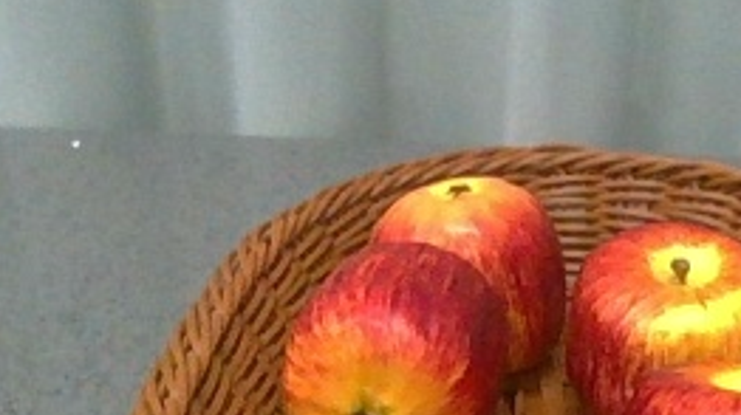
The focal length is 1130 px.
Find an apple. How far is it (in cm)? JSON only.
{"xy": [394, 351], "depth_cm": 31.2}
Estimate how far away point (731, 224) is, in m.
0.43
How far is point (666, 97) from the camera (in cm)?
68.6
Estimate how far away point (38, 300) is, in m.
0.48
